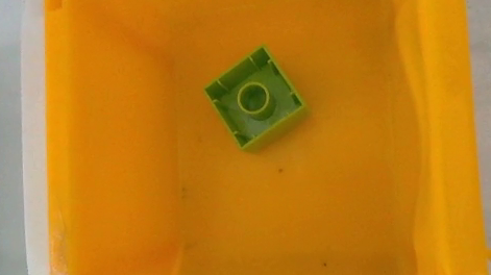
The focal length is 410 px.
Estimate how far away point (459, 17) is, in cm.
9.9
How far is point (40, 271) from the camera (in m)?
0.13
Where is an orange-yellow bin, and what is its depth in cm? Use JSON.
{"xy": [109, 181], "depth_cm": 14.1}
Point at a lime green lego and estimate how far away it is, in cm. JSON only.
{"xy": [255, 98], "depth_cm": 17.5}
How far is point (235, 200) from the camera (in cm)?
18.9
